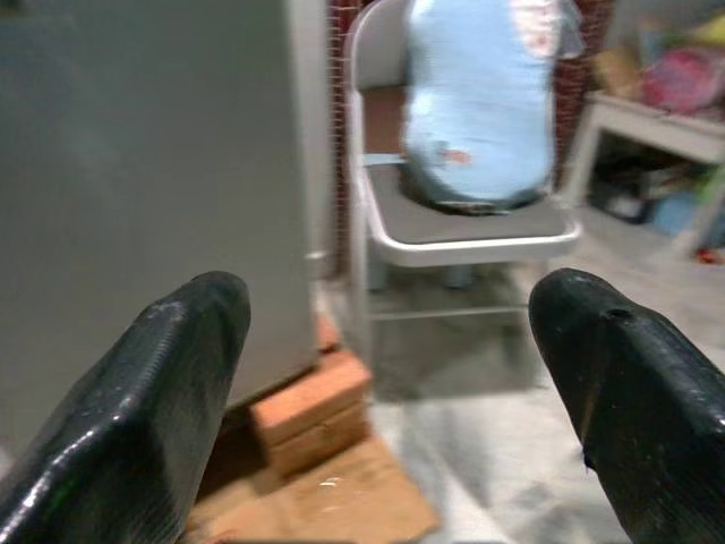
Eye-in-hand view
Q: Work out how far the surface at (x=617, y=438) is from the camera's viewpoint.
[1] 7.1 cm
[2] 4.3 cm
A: [1] 7.1 cm
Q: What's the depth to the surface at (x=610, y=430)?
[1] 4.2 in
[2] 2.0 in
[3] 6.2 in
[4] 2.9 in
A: [4] 2.9 in
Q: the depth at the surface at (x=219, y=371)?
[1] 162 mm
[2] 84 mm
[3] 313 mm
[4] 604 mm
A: [2] 84 mm
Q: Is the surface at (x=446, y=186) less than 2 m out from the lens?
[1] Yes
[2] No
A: [1] Yes
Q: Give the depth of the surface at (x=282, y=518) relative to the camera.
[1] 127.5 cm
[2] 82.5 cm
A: [2] 82.5 cm
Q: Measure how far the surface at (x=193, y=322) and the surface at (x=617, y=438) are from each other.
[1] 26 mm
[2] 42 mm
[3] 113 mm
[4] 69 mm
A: [4] 69 mm
